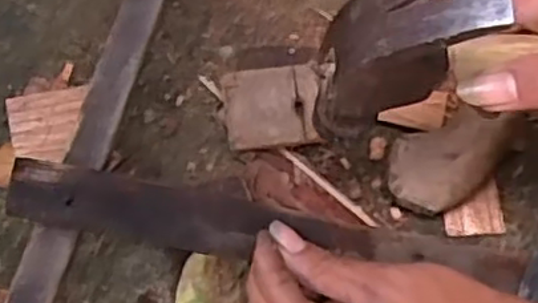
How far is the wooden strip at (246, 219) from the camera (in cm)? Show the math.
Edges: (7, 189), (524, 269)
Physical span ≈ 26.6 cm
Span in the image = sqrt((524 - 7)^2 + (269 - 189)^2) = 523 px
Focal length ≈ 790 px
Distance = focal length * physical span / span in the image = 790 * 26.6 / 523 = 40.2 cm
